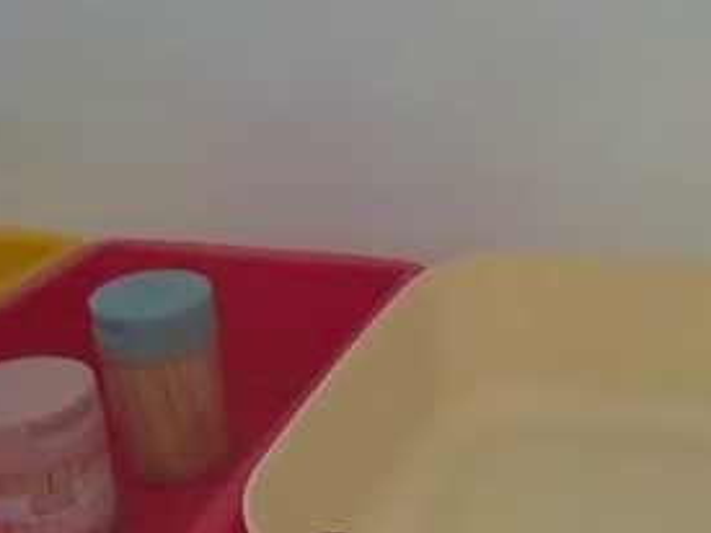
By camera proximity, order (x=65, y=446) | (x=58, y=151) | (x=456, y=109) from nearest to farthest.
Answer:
(x=65, y=446) → (x=456, y=109) → (x=58, y=151)

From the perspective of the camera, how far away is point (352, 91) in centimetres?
54.0

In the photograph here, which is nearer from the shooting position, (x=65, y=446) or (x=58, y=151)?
(x=65, y=446)

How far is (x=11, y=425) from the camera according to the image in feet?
1.15

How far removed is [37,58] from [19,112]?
3.8 centimetres

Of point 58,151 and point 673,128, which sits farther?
point 58,151

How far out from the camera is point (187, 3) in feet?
1.84

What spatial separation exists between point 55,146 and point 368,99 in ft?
0.66

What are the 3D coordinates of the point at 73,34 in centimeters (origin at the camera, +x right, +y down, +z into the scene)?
(-15.1, -12.6, 59.6)

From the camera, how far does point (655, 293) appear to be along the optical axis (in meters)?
0.45

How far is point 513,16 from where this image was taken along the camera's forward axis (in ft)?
1.60

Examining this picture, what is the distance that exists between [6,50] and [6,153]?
0.210ft

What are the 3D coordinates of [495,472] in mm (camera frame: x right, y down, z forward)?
(61, 90, 435)

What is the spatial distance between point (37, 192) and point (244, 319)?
18.9 cm

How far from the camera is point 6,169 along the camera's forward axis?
65.1 centimetres

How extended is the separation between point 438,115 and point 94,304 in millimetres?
194

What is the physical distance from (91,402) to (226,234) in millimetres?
242

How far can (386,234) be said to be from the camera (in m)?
0.56

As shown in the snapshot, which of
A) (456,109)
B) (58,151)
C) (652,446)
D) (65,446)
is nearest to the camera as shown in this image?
(65,446)

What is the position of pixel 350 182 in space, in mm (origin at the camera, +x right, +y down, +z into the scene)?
(-1, -45, 561)

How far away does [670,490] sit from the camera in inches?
15.98

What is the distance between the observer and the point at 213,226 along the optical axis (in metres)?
0.61
